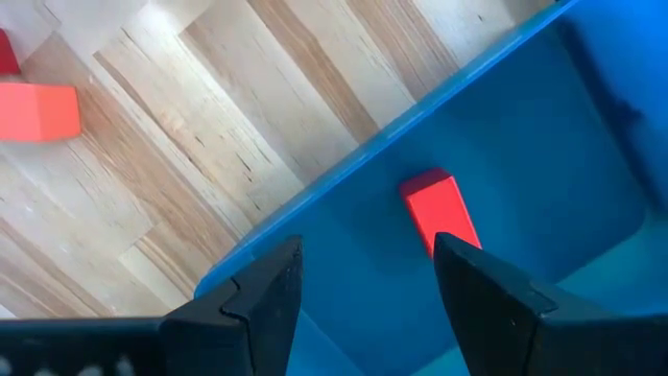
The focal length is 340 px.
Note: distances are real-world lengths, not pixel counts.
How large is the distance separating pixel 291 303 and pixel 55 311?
253 mm

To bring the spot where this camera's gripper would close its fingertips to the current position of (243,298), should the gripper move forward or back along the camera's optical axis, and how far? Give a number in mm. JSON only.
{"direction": "back", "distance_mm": 43}

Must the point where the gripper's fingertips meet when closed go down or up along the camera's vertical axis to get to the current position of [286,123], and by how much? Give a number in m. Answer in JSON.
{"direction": "up", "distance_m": 0.060}

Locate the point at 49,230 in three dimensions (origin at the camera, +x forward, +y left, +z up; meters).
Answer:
(0.226, 0.197, -0.028)

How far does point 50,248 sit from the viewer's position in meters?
0.23

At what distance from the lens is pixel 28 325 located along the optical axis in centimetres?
3.6

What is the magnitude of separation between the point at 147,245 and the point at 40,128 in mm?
93

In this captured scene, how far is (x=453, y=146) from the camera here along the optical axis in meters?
0.22

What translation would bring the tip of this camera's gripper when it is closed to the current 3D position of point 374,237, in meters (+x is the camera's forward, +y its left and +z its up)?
(0.123, -0.012, -0.015)

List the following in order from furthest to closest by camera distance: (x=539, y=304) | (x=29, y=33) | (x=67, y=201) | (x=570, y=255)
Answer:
(x=570, y=255)
(x=67, y=201)
(x=29, y=33)
(x=539, y=304)

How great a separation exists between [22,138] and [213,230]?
0.369 ft

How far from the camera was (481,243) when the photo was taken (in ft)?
0.78

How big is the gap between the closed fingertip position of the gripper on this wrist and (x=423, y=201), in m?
0.09

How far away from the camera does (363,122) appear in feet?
0.70

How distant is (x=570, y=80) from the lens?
20.7 centimetres

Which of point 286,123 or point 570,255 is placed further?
point 570,255

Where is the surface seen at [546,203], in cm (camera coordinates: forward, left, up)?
(23.0, -14.1, -1.0)

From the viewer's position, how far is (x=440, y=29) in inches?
7.82

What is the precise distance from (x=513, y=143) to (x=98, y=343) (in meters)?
0.23

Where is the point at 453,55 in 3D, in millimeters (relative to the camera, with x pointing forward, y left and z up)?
(203, -68, 80)

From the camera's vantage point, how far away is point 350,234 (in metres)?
0.23

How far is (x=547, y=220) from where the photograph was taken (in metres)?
0.23

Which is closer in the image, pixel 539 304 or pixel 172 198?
pixel 539 304

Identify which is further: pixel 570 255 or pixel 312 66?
pixel 570 255

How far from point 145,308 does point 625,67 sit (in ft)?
1.10

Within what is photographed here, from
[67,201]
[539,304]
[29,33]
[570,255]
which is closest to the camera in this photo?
[539,304]

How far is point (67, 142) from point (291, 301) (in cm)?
20.9
